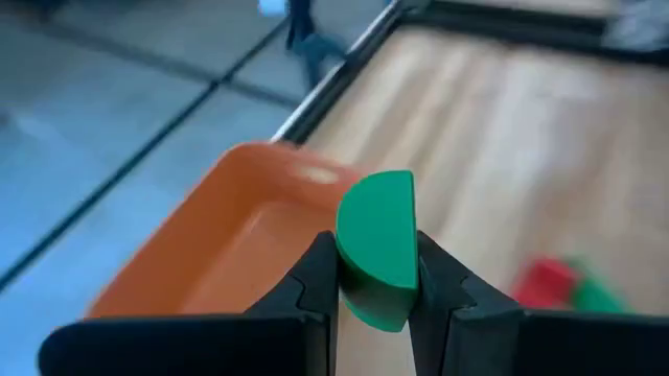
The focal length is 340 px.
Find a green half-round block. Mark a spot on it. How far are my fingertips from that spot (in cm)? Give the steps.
Where the fingertips would meet: at (368, 250), depth: about 11.0 cm
Green half-round block: at (374, 213), depth: about 9.8 cm
Forward = object depth - fingertip depth = 9.8 - 11.0 = -1.2 cm
Right of the fingertips: about 0.1 cm
Down from the fingertips: about -1.3 cm
Distance = sqrt(forward^2 + right^2 + down^2) = sqrt((-1.2)^2 + 0.1^2 + (-1.3)^2) = 1.8 cm
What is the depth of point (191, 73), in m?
2.00
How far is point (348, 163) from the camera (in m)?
0.35
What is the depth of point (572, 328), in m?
0.04
